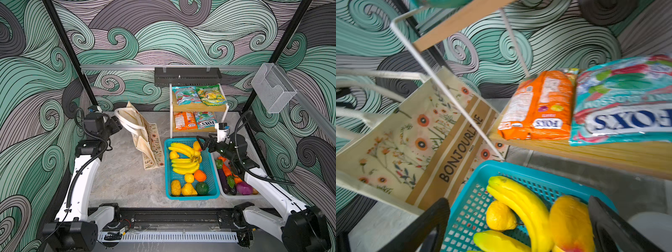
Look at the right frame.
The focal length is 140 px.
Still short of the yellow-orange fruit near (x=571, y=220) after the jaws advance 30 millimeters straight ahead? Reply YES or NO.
YES.
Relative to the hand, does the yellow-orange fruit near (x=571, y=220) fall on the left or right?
Right.
